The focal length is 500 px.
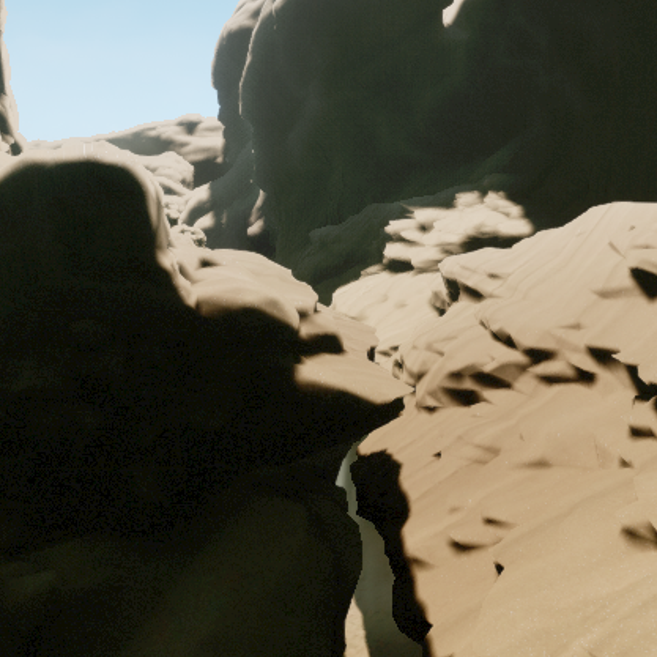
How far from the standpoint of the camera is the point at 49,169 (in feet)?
18.2

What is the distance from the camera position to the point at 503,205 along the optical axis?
83.8 ft

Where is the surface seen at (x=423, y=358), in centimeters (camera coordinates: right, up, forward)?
(268, -81, 1526)

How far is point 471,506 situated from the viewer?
395 inches

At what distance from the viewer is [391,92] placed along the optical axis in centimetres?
3685

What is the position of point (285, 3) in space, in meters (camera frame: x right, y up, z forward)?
(-4.14, 31.10, 45.80)

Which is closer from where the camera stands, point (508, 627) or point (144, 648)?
point (144, 648)

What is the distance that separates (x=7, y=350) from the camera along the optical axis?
6.27 meters

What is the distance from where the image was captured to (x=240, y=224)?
7708 cm

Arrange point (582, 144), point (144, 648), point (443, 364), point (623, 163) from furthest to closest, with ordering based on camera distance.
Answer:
1. point (582, 144)
2. point (623, 163)
3. point (443, 364)
4. point (144, 648)

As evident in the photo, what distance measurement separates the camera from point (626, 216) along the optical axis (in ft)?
44.3

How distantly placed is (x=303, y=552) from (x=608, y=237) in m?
11.0

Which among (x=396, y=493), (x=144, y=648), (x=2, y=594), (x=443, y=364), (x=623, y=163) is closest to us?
(x=2, y=594)

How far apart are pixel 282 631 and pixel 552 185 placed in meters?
24.3

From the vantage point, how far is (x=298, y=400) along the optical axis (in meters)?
6.99

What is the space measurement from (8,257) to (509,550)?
804 cm

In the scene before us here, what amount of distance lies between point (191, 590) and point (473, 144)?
32.0m

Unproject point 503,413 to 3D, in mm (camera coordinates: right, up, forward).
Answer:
(3905, -1878, 12174)

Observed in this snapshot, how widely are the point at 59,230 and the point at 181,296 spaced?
175 cm

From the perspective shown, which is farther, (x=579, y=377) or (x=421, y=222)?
(x=421, y=222)

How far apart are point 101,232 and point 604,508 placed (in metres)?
7.79

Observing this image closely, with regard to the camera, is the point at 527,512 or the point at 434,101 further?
the point at 434,101

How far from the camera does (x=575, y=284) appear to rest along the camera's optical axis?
1337 centimetres
